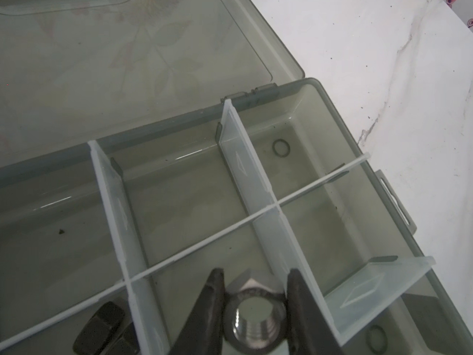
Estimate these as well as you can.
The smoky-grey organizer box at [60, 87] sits nineteen centimetres from the gripper's fingertips.
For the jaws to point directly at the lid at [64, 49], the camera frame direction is up.
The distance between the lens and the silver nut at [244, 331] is seven centimetres.
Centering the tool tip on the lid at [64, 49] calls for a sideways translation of fifteen centimetres to the left.
